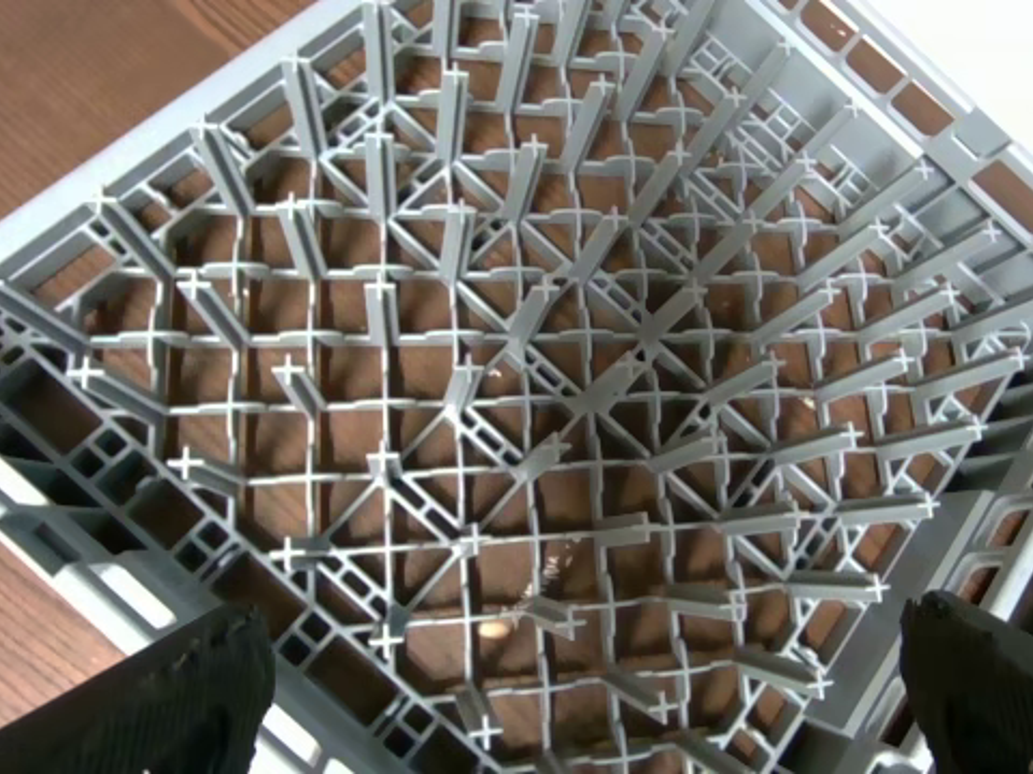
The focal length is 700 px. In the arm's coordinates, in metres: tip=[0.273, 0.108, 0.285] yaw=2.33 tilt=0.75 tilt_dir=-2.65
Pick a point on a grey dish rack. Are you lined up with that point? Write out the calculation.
Grey dish rack: at (530, 390)
Going straight down, the gripper lands at: (438, 588)
Offset right in the picture ~ 0.046 m
Offset up in the picture ~ 0.111 m
Picture right, in the arm's axes = (cos(yaw), sin(yaw)) = (cos(2.33), sin(2.33)) = (-0.688, 0.725)
Picture up, in the arm's axes = (-sin(yaw), cos(yaw)) = (-0.725, -0.688)
Move = offset right * picture right + offset up * picture up = 0.046 * (-0.688, 0.725) + 0.111 * (-0.725, -0.688) = (-0.112, -0.043) m
New position = tip + move = (0.273, 0.108) + (-0.112, -0.043) = (0.161, 0.065) m
Length of the move = sqrt((-0.112)**2 + (-0.043)**2) = 0.120 m
Lined up (within 0.02 m)? 0.120 >= 0.02, so no
